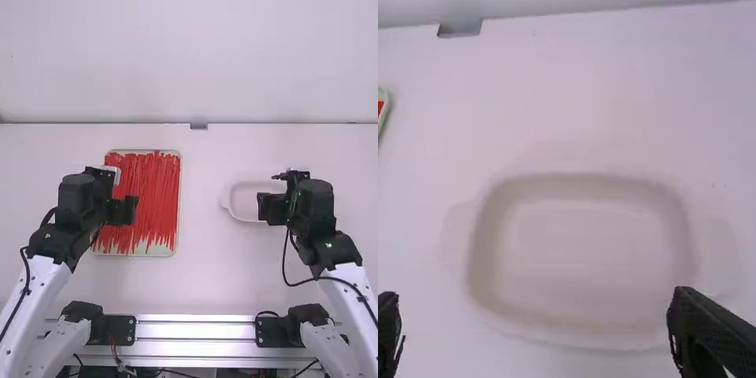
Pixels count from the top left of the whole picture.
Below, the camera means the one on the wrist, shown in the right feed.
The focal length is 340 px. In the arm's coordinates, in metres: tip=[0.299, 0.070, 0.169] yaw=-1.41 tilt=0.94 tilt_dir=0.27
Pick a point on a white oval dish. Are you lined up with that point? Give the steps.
White oval dish: at (579, 250)
Going straight down, the gripper lands at: (575, 338)
Gap right in the image: about 0.007 m
Gap up in the image: about 0.075 m
Image right, in the arm's axes = (cos(yaw), sin(yaw)) = (cos(-1.41), sin(-1.41)) = (0.160, -0.987)
Image up, in the arm's axes = (-sin(yaw), cos(yaw)) = (0.987, 0.160)
Move = gap right * image right + gap up * image up = 0.007 * (0.160, -0.987) + 0.075 * (0.987, 0.160) = (0.075, 0.005) m
New position = tip + move = (0.299, 0.070) + (0.075, 0.005) = (0.374, 0.075) m
Length of the move = sqrt(0.075^2 + 0.005^2) = 0.075 m
Lined up (within 0.02 m)? 0.075 >= 0.02, so no
